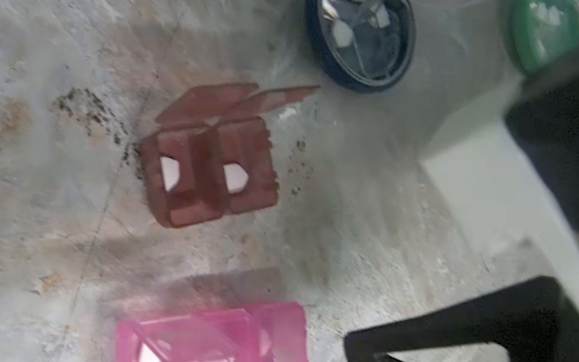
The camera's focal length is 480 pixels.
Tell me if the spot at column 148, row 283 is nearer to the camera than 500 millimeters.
yep

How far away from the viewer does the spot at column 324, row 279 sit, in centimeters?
approx. 26.5 centimeters

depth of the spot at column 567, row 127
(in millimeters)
approx. 108 millimeters

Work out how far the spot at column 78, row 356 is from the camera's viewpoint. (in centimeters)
approx. 18.3 centimeters

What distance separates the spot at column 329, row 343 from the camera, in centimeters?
approx. 26.5 centimeters

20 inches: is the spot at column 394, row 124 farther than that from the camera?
nope

